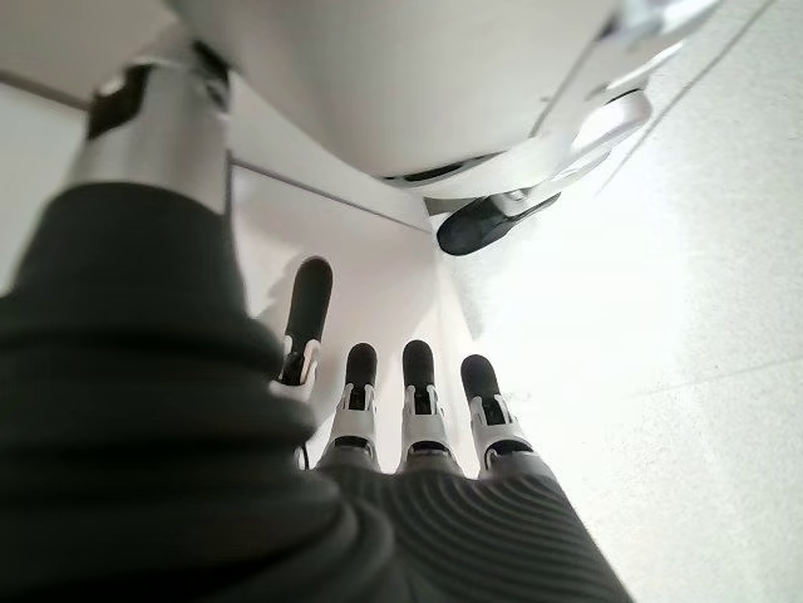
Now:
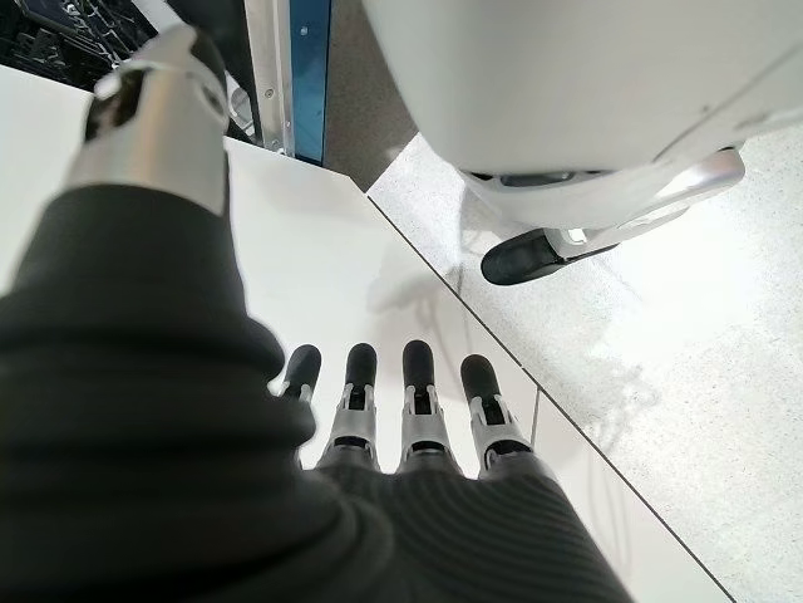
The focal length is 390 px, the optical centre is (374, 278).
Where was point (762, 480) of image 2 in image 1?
[570, 379]
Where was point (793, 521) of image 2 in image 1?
[581, 420]
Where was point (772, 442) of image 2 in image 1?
[591, 351]
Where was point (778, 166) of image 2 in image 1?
[704, 117]
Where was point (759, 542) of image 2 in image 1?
[548, 428]
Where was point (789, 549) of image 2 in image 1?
[569, 441]
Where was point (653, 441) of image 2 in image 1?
[500, 326]
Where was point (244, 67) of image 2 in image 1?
out of view
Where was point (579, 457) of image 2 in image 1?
[434, 283]
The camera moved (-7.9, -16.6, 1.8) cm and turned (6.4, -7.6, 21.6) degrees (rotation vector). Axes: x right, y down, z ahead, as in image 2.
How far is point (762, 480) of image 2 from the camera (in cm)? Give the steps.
Same point in image 1: (570, 379)
Lens distortion: too large to triangulate
Depth by eye: about 48.0 cm
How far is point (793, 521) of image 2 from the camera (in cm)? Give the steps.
Same point in image 1: (581, 420)
Lens distortion: too large to triangulate
Depth by eye: about 46.8 cm
